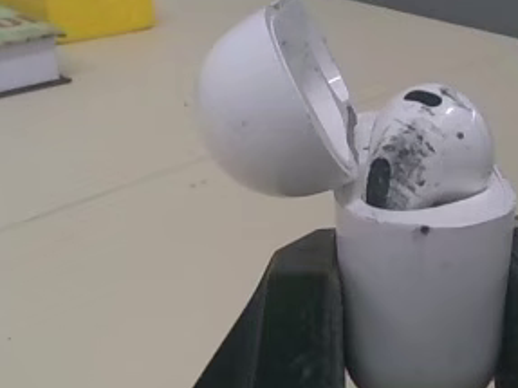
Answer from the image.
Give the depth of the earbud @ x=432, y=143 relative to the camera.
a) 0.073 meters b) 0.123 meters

a

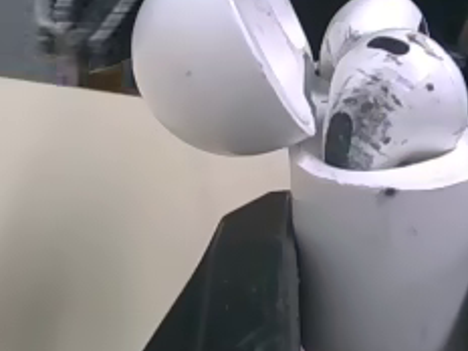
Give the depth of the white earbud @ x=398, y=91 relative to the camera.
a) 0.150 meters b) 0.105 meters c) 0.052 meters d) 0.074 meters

d

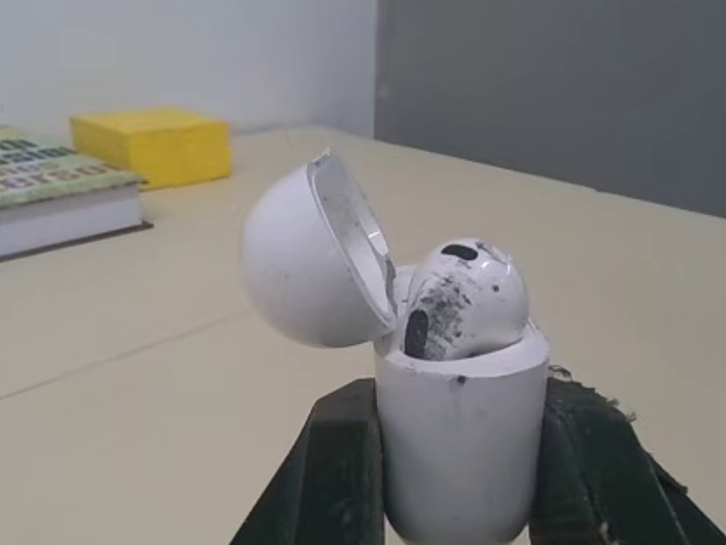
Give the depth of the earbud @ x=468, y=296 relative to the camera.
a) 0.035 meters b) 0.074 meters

b

